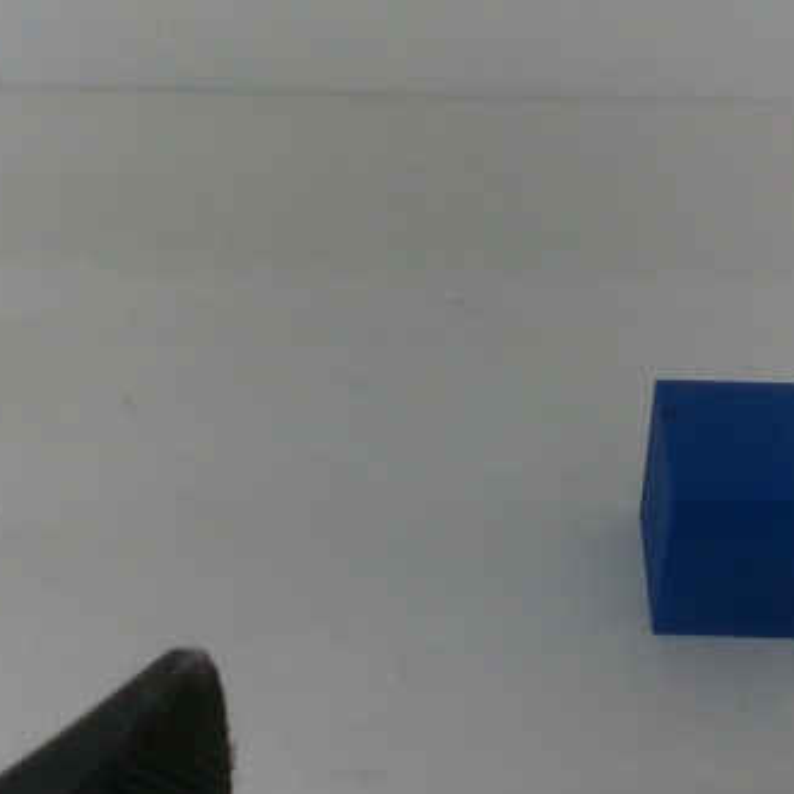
What's the along-axis gap between the gripper tips and the blue cube seen at <756, 489>? Use inches. No need to be exact. Digits only.
=> 6
sideways move needed to align with the blue cube seen at <756, 489>? Use inches. No need to be exact. Digits only. Count right as positive.
=> 2
